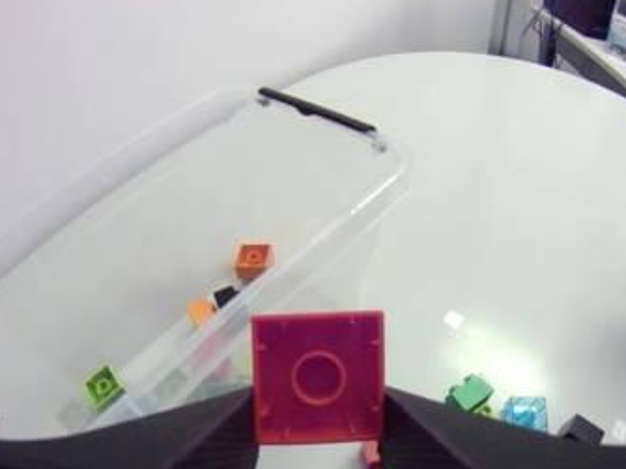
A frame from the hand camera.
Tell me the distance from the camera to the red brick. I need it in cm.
10.0 cm
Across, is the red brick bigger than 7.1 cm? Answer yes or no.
no
